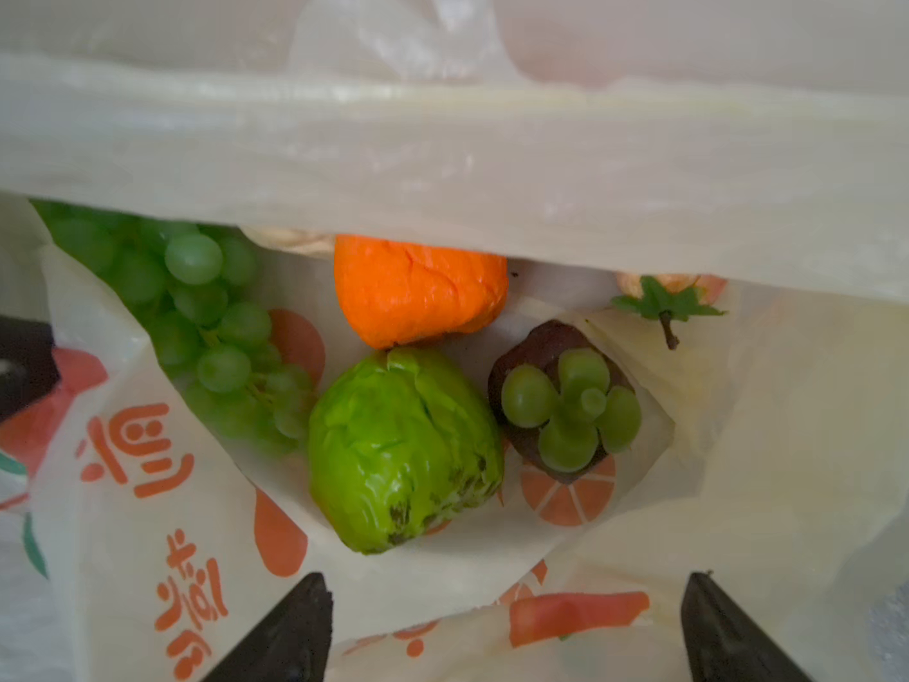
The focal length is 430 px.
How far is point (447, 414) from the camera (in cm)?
14.9
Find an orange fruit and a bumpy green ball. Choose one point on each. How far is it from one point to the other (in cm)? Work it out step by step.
Orange fruit: at (418, 289), depth ≈ 14.9 cm
Bumpy green ball: at (404, 447), depth ≈ 13.9 cm
Gap across the image ≈ 4.8 cm
Depth gap = 14.9 - 13.9 = 1.0 cm
Straight-line distance = √(gap across the image² + depth gap²) = √(4.8² + 1.0²) = 4.9 cm
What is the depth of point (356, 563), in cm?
18.9
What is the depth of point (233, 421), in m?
0.171
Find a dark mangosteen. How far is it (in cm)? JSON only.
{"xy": [566, 403], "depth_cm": 15.3}
